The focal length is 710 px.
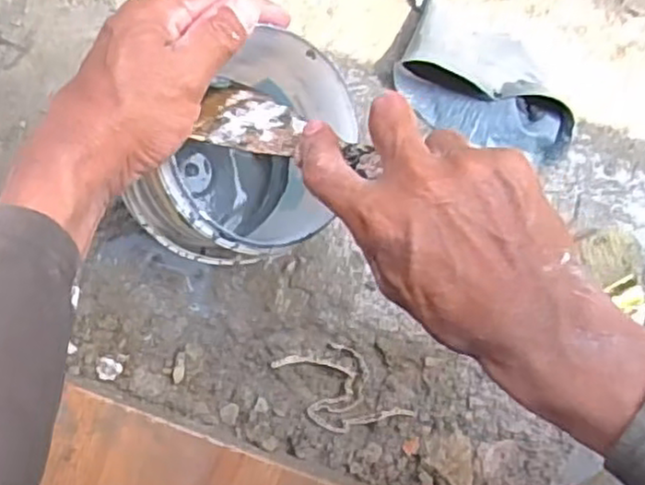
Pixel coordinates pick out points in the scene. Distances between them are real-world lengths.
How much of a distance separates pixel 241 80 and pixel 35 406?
25.9 cm

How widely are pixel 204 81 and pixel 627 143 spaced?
405 mm

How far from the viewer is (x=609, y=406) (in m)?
0.29

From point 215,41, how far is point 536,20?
35.3cm

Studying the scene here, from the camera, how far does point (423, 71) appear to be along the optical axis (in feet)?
1.88

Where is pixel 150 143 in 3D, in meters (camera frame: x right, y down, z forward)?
(-0.083, -0.047, 0.338)

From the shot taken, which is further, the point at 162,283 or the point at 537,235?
the point at 162,283

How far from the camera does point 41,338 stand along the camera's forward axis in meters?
0.29

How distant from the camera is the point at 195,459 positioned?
46.4cm

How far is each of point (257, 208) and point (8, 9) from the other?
0.22m

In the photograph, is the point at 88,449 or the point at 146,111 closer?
the point at 146,111

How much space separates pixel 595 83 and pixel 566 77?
3.2 centimetres

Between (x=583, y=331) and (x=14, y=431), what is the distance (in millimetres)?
235

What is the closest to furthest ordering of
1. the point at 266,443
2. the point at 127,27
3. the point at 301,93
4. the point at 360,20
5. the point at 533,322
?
the point at 533,322 → the point at 127,27 → the point at 301,93 → the point at 266,443 → the point at 360,20

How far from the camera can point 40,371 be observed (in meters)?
0.28

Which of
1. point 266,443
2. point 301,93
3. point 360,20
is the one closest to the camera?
point 301,93

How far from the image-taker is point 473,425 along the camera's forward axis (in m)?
0.56

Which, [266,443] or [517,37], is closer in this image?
[266,443]

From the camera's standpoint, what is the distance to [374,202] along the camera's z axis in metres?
0.33

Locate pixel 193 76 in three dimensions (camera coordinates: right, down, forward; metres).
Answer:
(-0.062, -0.079, 0.341)

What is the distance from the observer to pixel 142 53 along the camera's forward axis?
1.087ft

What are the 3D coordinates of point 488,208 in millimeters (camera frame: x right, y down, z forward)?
(73, -15, 317)

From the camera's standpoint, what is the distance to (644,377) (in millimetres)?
290
